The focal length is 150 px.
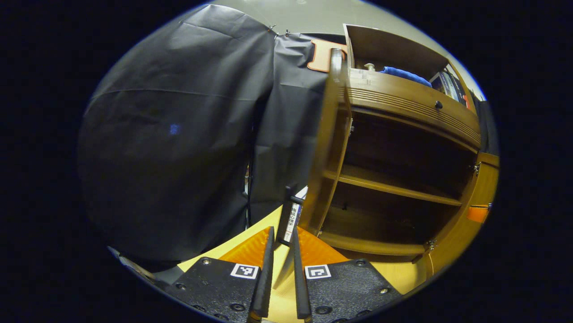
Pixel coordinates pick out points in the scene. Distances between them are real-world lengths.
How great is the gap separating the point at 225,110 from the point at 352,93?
466 millimetres

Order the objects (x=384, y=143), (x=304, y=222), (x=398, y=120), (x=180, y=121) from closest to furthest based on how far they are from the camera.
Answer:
(x=304, y=222), (x=398, y=120), (x=180, y=121), (x=384, y=143)

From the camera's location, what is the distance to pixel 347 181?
356 mm

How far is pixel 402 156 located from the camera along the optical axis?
0.51 m

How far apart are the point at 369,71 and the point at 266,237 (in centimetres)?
45.3

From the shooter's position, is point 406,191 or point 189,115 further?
point 189,115

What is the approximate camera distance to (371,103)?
27.9cm

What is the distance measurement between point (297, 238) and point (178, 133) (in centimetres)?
53.1

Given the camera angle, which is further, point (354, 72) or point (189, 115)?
point (189, 115)

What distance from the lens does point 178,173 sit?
43.8 cm

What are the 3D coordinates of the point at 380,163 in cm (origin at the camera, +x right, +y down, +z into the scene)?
(43.7, 0.2, 56.3)

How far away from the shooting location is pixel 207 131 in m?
0.49

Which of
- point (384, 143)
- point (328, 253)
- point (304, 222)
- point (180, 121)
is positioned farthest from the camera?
point (384, 143)

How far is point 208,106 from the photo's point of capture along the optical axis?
1.486ft

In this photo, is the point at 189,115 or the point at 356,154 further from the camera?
the point at 356,154

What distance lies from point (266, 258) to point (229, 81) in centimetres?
64.2

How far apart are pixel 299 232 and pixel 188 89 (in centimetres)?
58.1

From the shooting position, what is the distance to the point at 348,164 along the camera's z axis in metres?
0.56

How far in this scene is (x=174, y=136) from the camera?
0.39 meters

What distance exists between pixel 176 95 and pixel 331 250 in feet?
1.96

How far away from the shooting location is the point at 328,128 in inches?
4.62

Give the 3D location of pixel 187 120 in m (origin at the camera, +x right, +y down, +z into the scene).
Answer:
(-0.359, -0.178, 0.411)

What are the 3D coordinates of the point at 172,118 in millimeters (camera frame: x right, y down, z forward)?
(-397, -178, 360)
